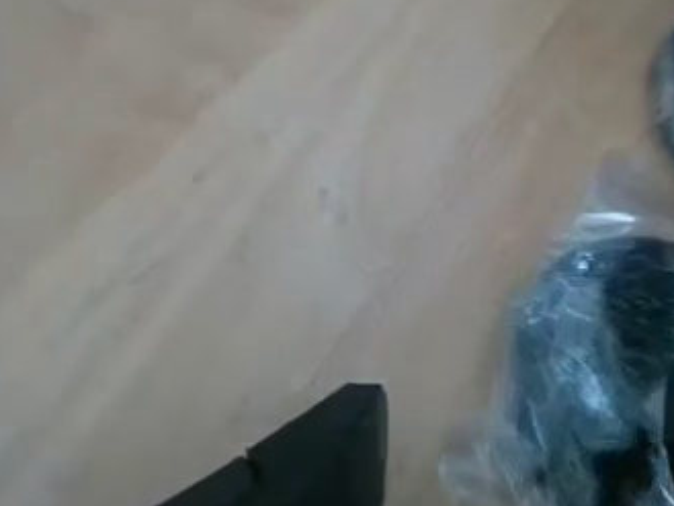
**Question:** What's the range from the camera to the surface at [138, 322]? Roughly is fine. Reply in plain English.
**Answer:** About 113 millimetres.

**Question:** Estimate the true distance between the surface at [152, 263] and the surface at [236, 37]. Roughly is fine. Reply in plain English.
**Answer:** Straight line: 52 millimetres.

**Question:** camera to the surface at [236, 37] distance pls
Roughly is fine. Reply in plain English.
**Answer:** Maybe 141 millimetres.

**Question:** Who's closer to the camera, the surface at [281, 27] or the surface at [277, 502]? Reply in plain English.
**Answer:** The surface at [277, 502] is closer.

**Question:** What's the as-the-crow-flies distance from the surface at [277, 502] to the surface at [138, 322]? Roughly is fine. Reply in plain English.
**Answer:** Somewhere around 56 millimetres.

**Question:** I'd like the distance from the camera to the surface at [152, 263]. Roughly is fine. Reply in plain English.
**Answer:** Roughly 118 millimetres from the viewpoint.

